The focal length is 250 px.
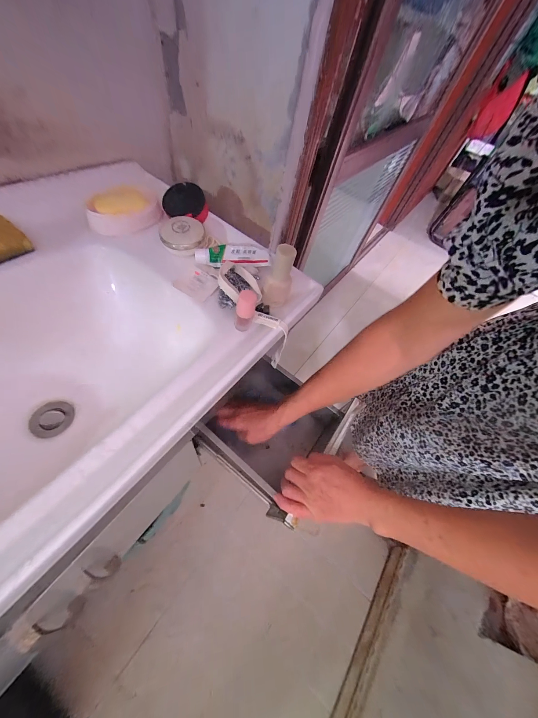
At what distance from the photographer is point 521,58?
51.47 inches

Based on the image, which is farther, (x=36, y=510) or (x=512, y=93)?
(x=512, y=93)

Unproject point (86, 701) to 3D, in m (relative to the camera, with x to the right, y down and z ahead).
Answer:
(-0.485, 0.909, 0.654)

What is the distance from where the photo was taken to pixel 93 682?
2.213 ft

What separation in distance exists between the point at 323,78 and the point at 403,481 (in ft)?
2.773

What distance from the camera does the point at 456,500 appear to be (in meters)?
0.492

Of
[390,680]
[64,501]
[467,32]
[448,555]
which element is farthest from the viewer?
[467,32]

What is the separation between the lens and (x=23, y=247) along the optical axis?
34.4 cm

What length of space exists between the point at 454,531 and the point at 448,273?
0.274 metres

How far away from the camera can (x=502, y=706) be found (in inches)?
18.00

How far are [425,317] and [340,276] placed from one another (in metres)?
1.287

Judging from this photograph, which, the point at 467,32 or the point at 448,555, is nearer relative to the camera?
the point at 448,555

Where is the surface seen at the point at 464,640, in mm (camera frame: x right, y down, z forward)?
(449, 647, 565)

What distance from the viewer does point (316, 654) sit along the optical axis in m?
0.774

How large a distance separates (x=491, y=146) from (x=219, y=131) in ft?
7.597

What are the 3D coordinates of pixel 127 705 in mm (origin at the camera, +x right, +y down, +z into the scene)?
(-397, 967, 688)

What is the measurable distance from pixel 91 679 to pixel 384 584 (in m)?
0.891

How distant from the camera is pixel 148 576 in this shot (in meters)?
0.785

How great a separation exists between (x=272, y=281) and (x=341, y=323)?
110.3 cm

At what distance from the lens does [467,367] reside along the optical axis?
1.543 ft

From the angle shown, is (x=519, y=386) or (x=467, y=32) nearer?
(x=519, y=386)

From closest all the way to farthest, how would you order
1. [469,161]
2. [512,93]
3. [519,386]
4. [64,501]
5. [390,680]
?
[64,501], [519,386], [390,680], [512,93], [469,161]

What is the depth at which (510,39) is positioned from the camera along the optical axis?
1.127 m
